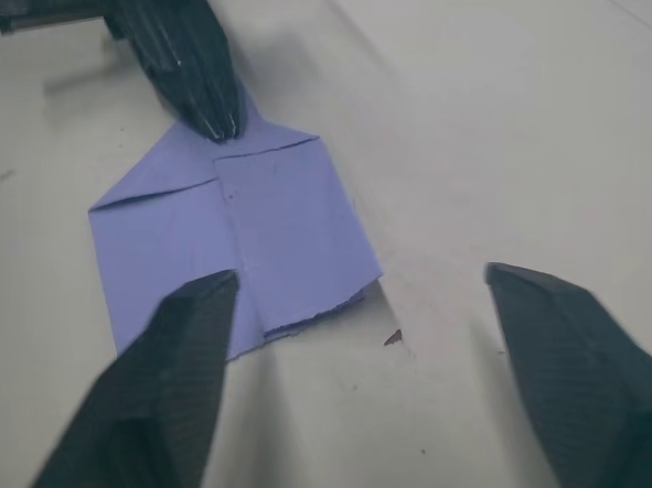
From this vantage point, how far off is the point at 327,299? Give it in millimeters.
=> 130 millimeters
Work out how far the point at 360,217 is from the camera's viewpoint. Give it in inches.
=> 6.0 inches
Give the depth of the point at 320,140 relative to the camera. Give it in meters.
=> 0.171 meters
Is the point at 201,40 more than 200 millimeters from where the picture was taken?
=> no
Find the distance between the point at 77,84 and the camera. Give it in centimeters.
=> 19.4 centimeters
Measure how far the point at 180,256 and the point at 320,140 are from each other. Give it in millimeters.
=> 71 millimeters
